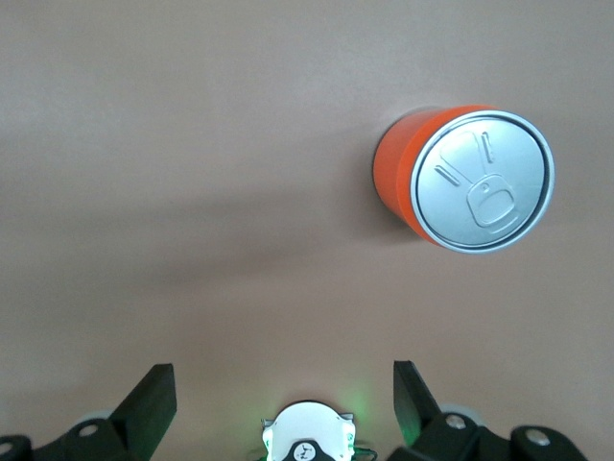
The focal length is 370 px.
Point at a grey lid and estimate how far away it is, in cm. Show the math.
Location: (483, 177)
Edges: (429, 235), (535, 129)
Apparent span = sqrt((535 - 429)^2 + (235 - 129)^2) = 150 px
Actual span: about 16.1 cm
Depth = focal length * actual span / apparent span = 370 * 16.1 / 150 = 39.7 cm
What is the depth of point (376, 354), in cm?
71.6
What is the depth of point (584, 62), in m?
0.57
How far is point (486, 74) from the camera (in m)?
0.58
